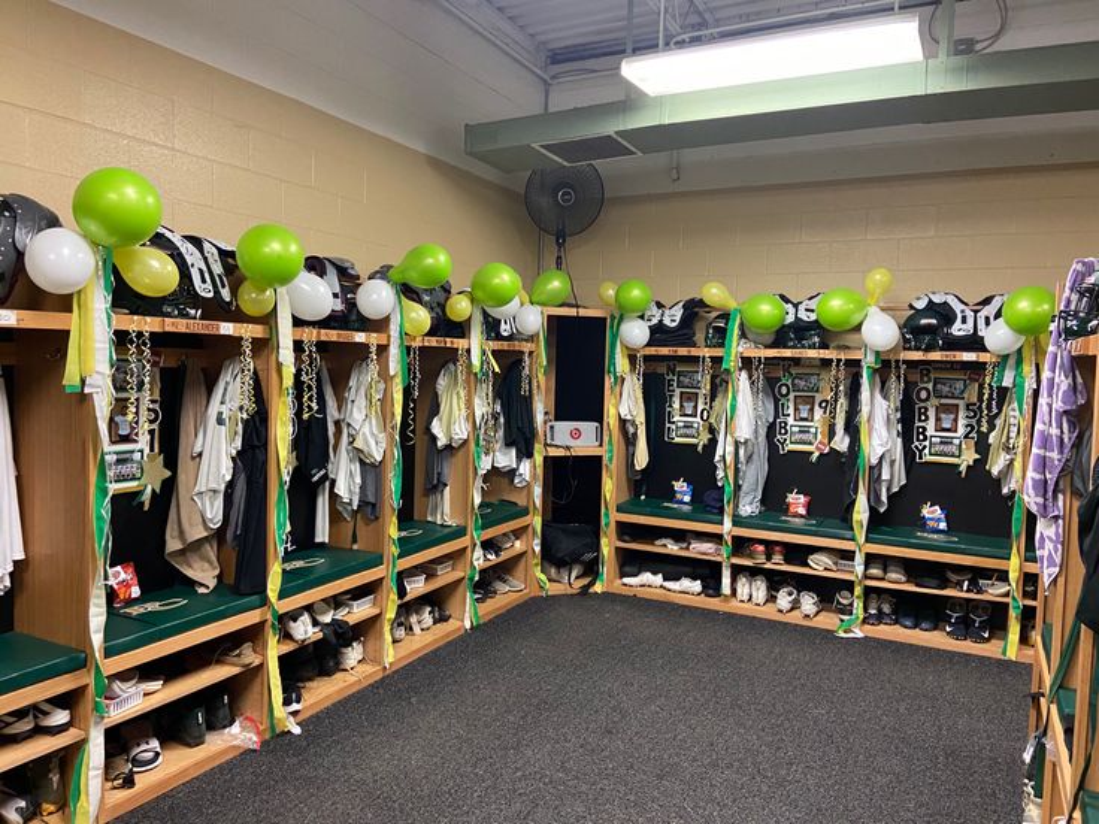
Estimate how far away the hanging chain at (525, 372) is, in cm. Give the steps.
Opposite edges: (525, 353), (525, 396)
Real span ≈ 28.2 cm
Apparent span = 396 - 353 = 43 px
Focal length ≈ 770 px
Distance from the camera = focal length * real span / apparent span = 770 * 28.2 / 43 = 505.0 cm
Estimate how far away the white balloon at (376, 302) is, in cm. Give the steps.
Opposite edges: (376, 279), (376, 321)
Real span ≈ 19.5 cm
Apparent span = 321 - 279 = 42 px
Distance from the camera = focal length * real span / apparent span = 770 * 19.5 / 42 = 357.5 cm
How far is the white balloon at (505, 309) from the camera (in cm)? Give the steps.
Opposite edges: (486, 313), (520, 300)
Real span ≈ 21.1 cm
Apparent span = sqrt((520 - 486)^2 + (313 - 300)^2) = 36 px
Distance from the camera = focal length * real span / apparent span = 770 * 21.1 / 36 = 451.3 cm
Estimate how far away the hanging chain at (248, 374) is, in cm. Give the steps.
Opposite edges: (248, 336), (247, 419)
Real span ≈ 33.2 cm
Apparent span = sqrt((248 - 247)^2 + (419 - 336)^2) = 83 px
Distance from the camera = focal length * real span / apparent span = 770 * 33.2 / 83 = 308.0 cm
